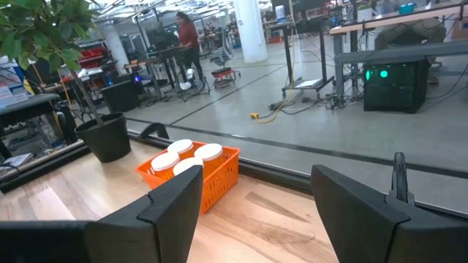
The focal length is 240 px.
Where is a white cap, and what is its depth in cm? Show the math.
Position in the image: (166, 160)
Opposite edges: (151, 165), (179, 156)
Size in the image = sqrt((179 - 151)^2 + (165 - 156)^2) = 29 px
Physical size: about 4.7 cm
Depth = focal length * physical size / size in the image = 240 * 4.7 / 29 = 38.9 cm
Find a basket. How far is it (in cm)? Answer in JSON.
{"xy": [220, 181], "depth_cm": 35.4}
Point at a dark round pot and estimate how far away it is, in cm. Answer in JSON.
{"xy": [106, 139], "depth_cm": 57.3}
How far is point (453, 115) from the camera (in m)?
1.963
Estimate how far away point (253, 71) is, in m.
5.033
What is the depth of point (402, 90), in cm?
219.2
